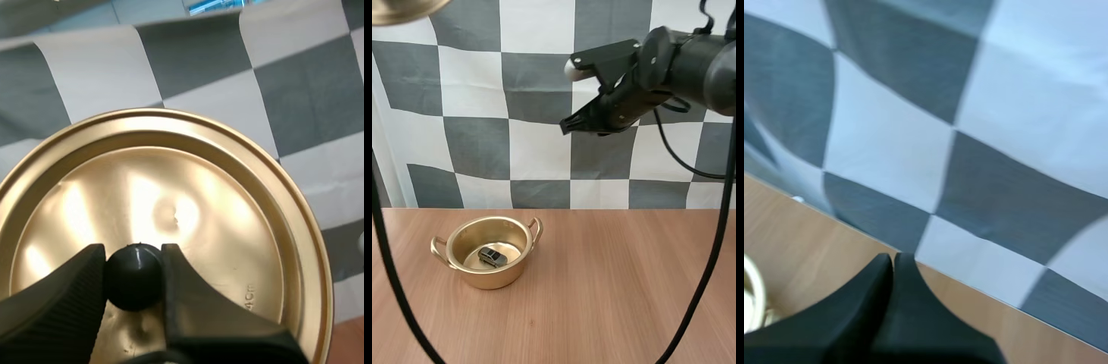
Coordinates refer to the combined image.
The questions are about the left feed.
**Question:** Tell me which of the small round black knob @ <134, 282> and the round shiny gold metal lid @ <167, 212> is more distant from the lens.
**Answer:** The round shiny gold metal lid is farther.

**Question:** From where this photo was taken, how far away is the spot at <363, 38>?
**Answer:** Its depth is about 47.0 centimetres.

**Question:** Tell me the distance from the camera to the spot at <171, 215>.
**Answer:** Around 15.1 centimetres.

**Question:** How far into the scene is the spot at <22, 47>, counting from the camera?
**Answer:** About 45.5 centimetres.

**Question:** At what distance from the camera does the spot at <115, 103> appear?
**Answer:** 48.7 centimetres.

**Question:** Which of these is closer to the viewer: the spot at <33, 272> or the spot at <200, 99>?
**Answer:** Going with the spot at <33, 272>.

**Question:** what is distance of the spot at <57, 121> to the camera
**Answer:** I'd say 48.2 centimetres.

